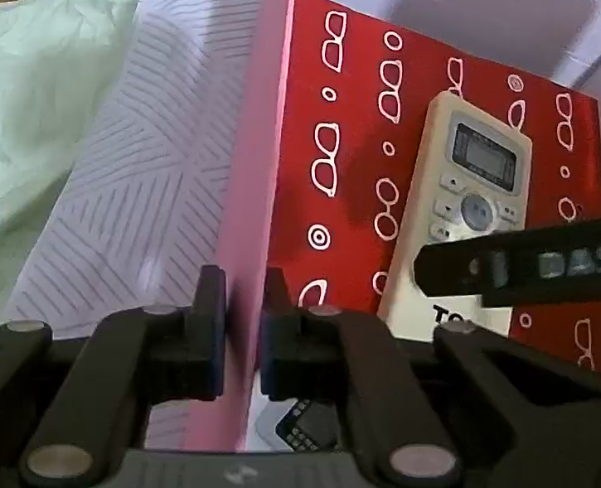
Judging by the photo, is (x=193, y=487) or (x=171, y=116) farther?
(x=171, y=116)

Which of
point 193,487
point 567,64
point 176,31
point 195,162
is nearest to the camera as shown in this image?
point 193,487

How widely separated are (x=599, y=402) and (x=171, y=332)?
0.217 ft

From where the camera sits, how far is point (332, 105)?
0.849 feet

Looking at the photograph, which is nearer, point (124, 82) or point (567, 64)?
point (124, 82)

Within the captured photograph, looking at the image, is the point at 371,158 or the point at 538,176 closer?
the point at 371,158

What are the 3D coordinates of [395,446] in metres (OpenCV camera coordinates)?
(0.011, 0.023, 0.067)

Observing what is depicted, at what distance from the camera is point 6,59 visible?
604 mm

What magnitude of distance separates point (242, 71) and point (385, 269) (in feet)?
0.383

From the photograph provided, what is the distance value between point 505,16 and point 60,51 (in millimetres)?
511

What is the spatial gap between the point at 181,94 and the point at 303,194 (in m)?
0.079

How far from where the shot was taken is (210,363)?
9.4cm

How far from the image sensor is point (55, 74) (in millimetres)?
618

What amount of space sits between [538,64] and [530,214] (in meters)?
0.097

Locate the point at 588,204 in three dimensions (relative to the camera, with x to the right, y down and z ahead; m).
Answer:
(0.154, -0.016, 0.306)

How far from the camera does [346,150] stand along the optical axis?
0.254 metres

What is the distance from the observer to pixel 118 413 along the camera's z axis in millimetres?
71

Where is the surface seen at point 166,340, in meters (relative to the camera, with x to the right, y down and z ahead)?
(-0.021, 0.016, 0.098)

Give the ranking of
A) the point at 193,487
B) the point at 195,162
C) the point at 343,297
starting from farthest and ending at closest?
the point at 195,162 > the point at 343,297 > the point at 193,487

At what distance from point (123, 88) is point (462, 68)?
0.168m

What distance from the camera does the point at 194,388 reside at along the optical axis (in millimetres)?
96

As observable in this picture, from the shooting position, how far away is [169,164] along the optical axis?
25.3 cm

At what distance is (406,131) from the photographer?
273 millimetres
